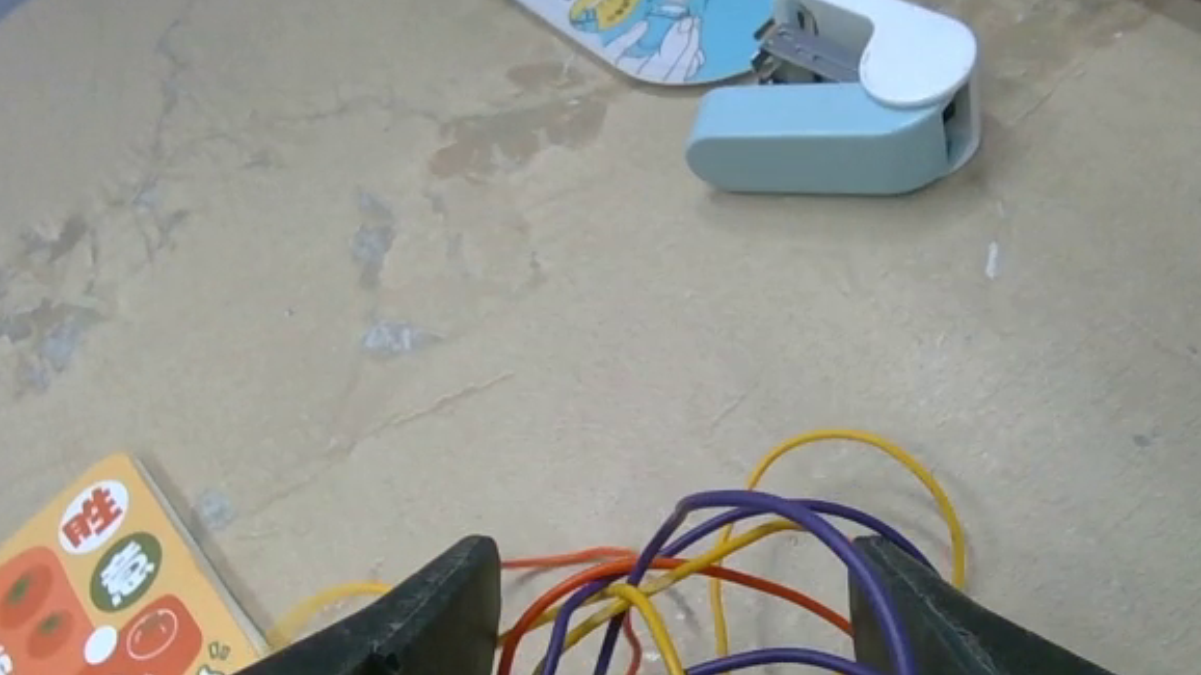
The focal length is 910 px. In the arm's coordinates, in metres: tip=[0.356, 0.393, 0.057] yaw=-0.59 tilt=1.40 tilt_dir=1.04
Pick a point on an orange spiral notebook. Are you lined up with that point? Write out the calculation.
Orange spiral notebook: at (92, 624)
Where the gripper would land, going straight down: (741, 631)
Offset right in the image ~ -0.168 m
Offset up in the image ~ 0.014 m
Image right, in the arm's axes = (cos(yaw), sin(yaw)) = (cos(-0.59), sin(-0.59)) = (0.831, -0.556)
Image up, in the arm's axes = (-sin(yaw), cos(yaw)) = (0.556, 0.831)
Move = offset right * image right + offset up * image up = -0.168 * (0.831, -0.556) + 0.014 * (0.556, 0.831) = (-0.132, 0.105) m
Goal = tip + move = (0.356, 0.393) + (-0.132, 0.105) = (0.224, 0.498) m
Distance to move = sqrt((-0.132)**2 + 0.105**2) = 0.169 m
Lined up (within 0.02 m)? 0.169 >= 0.02, so no
